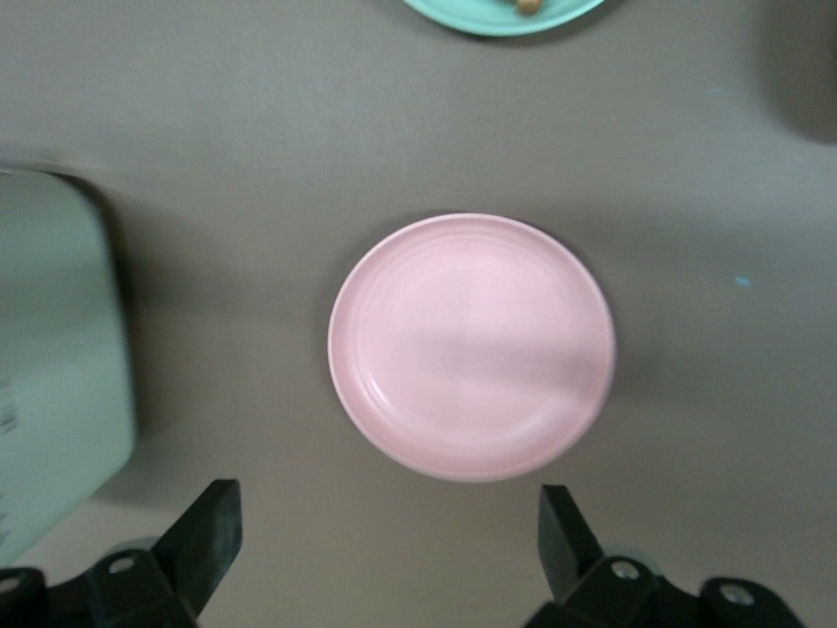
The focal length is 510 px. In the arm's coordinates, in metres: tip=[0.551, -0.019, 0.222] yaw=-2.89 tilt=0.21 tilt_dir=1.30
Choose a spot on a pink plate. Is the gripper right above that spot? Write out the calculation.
Pink plate: at (472, 346)
Spot straight below the gripper: (439, 325)
Error right in the image ≈ 0.024 m
Error up in the image ≈ -0.015 m
Image right, in the arm's axes = (cos(yaw), sin(yaw)) = (cos(-2.89), sin(-2.89)) = (-0.969, -0.249)
Image up, in the arm's axes = (-sin(yaw), cos(yaw)) = (0.249, -0.969)
Move = error right × image right + error up × image up = 0.024 × (-0.969, -0.249) + (-0.015) × (0.249, -0.969) = (-0.027, 0.009) m
Goal = tip + move = (0.551, -0.019) + (-0.027, 0.009) = (0.524, -0.010) m
Distance to move = √((-0.027)² + 0.009²) = 0.028 m
Lined up (within 0.02 m)? 0.028 ≥ 0.02, so no
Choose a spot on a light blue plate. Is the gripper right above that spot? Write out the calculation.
Light blue plate: at (487, 20)
Spot straight below the gripper: (439, 325)
Error right in the image ≈ 0.032 m
Error up in the image ≈ 0.198 m
Image right, in the arm's axes = (cos(yaw), sin(yaw)) = (cos(-2.89), sin(-2.89)) = (-0.969, -0.249)
Image up, in the arm's axes = (-sin(yaw), cos(yaw)) = (0.249, -0.969)
Move = error right × image right + error up × image up = 0.032 × (-0.969, -0.249) + 0.198 × (0.249, -0.969) = (0.018, -0.200) m
Goal = tip + move = (0.551, -0.019) + (0.018, -0.200) = (0.569, -0.219) m
Distance to move = √(0.018² + (-0.200)²) = 0.201 m
Lined up (within 0.02 m)? 0.201 ≥ 0.02, so no
